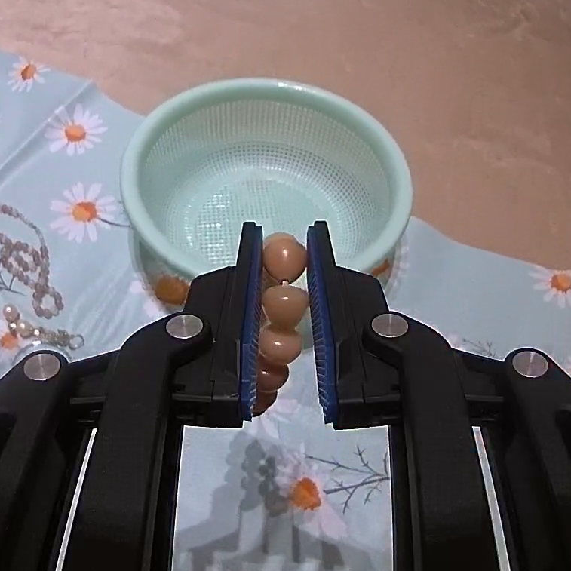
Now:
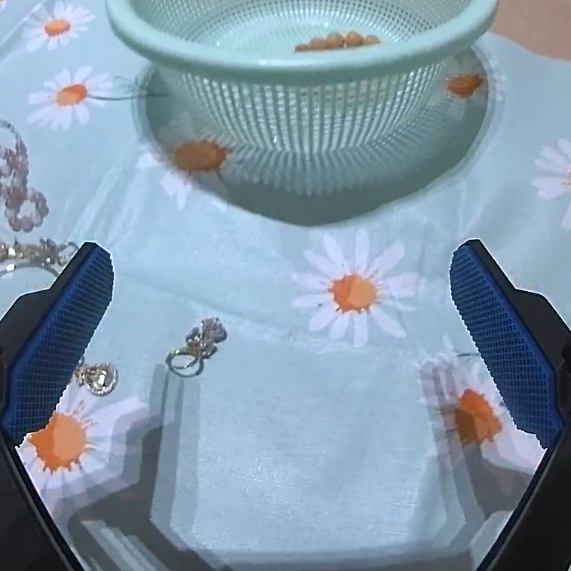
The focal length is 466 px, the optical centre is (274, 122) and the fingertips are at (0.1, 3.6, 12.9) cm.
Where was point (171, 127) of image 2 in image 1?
[156, 261]
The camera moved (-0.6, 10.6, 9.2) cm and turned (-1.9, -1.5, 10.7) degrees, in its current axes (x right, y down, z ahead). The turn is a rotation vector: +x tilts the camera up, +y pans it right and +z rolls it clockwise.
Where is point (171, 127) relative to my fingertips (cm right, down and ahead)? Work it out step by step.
Match in image 1: (156, 261)
Lens distortion: too large to triangulate
Estimated depth ≈ 25.2 cm
Right of the camera = (x − centre x) × depth / focal length = (171 − 274) × 25.2 / 466 = -5.6 cm
Down from the camera = (y − centre y) × depth / focal length = (127 − 122) × 25.2 / 466 = 0.3 cm
Offset = (right, down, depth) − fingertips = (-5.6, 0.3, 25.2) − (0.1, 3.6, 12.9) = (-5.7, -3.3, 12.3) cm
Between the fingers? no
